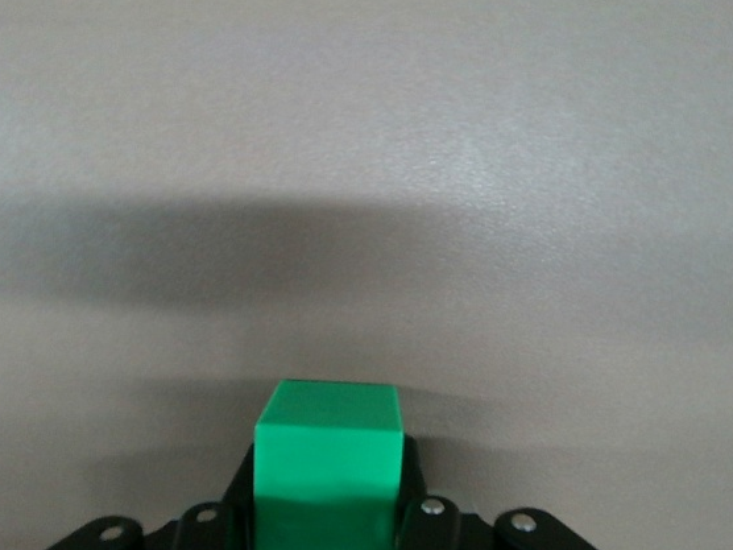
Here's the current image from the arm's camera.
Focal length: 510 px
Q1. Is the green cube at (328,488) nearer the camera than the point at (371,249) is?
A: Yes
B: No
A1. A

